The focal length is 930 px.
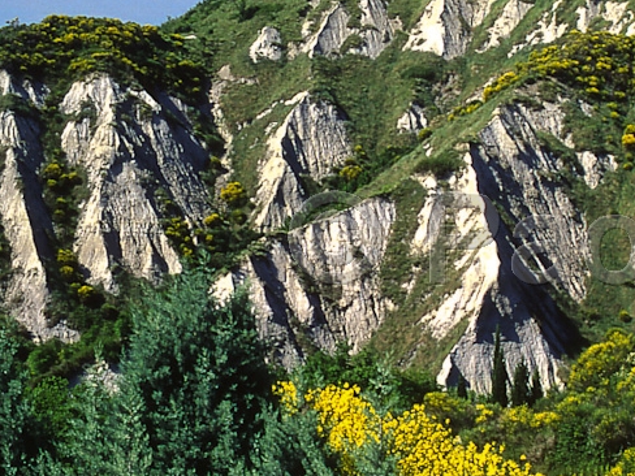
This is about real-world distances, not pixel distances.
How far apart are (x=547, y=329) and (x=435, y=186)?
46.3ft

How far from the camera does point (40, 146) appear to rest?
8137 centimetres

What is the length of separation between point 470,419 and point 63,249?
3994cm

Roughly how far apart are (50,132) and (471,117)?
3508cm

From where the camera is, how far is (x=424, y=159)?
72161 millimetres

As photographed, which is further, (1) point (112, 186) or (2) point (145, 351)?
(1) point (112, 186)

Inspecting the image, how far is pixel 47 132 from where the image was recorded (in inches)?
3253

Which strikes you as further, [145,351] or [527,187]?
[527,187]

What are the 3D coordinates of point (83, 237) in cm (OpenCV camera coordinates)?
(-1758, -2, 7636)

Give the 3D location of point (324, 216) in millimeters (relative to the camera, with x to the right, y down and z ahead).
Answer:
(711, -1626, 72110)

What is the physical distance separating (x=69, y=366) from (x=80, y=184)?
1977 centimetres

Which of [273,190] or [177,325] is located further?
[273,190]

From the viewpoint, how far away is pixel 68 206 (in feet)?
257

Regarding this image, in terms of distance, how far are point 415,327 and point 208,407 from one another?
148 feet

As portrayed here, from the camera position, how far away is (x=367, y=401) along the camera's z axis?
21866 mm

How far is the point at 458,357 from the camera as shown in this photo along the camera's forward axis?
6055 centimetres

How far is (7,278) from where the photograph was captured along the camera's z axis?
7342 centimetres

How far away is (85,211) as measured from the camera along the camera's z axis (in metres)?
77.3

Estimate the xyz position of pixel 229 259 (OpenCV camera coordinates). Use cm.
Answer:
(-636, 164, 7272)

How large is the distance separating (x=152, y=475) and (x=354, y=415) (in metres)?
5.82

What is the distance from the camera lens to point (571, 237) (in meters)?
70.1
